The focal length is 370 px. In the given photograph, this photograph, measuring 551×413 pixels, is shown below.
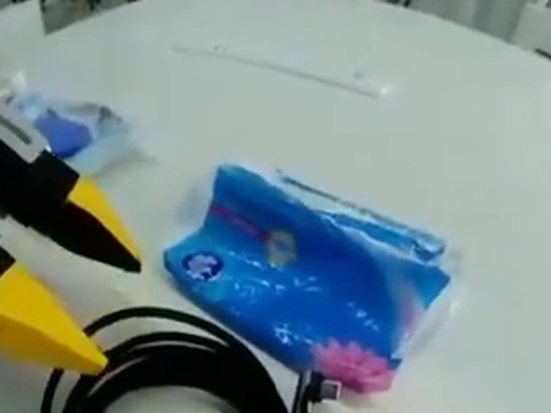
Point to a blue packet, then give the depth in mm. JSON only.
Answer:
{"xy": [312, 275], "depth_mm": 183}

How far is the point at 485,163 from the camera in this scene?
0.28 m

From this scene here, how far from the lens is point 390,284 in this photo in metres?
0.16

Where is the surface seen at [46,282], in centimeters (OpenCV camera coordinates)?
(-13.8, 4.1, 18.7)

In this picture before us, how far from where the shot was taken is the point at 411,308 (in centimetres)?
15.2

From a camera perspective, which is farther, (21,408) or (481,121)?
(481,121)

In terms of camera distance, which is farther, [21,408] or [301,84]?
[301,84]

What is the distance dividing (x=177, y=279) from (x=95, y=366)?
88 millimetres

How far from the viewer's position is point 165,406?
13.9 cm

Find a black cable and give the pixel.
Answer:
[168,389]

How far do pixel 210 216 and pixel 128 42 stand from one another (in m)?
0.47

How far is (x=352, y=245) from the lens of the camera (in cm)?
17.6

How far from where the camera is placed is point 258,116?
32.2cm

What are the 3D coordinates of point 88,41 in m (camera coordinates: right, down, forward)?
(-0.343, -0.314, 0.571)

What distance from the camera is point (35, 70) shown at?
48.1cm

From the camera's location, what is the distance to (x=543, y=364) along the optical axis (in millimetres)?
148

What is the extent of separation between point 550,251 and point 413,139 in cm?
14.9

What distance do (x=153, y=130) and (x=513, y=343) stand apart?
310 millimetres

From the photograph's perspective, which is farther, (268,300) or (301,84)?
(301,84)
